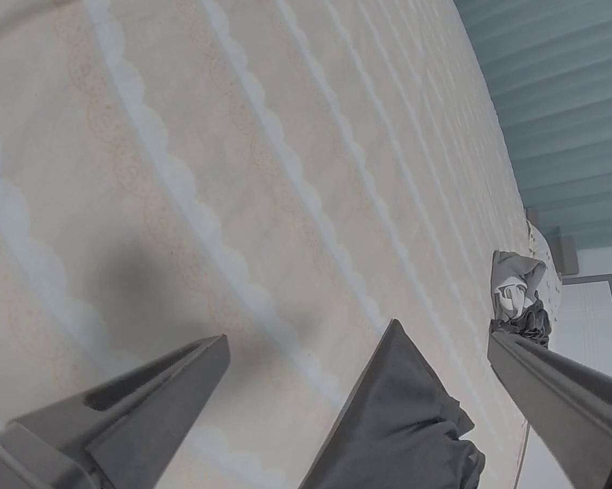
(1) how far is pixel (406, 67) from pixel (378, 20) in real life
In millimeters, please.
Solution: 79 millimeters
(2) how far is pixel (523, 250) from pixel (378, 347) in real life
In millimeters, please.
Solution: 1035 millimeters
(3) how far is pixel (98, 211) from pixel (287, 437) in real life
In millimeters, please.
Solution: 170 millimeters
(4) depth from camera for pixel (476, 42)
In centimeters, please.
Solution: 101.8 centimeters
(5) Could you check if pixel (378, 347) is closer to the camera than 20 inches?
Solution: yes
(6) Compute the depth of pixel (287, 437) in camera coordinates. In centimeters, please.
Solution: 17.1 centimeters
